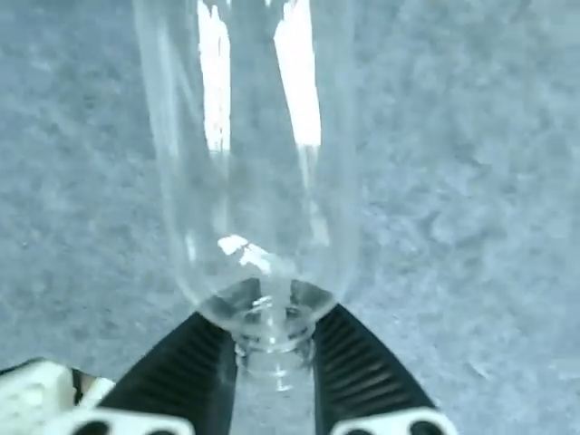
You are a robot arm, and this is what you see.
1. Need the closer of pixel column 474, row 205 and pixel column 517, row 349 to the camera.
pixel column 474, row 205
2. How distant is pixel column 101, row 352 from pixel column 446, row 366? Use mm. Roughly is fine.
158
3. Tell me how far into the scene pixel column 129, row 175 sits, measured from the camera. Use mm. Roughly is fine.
156
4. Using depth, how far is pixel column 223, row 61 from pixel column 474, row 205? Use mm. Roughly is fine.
116
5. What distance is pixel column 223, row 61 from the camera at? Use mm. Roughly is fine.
138
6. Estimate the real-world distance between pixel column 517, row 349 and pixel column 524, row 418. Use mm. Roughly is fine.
45
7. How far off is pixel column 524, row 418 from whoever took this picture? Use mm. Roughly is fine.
214
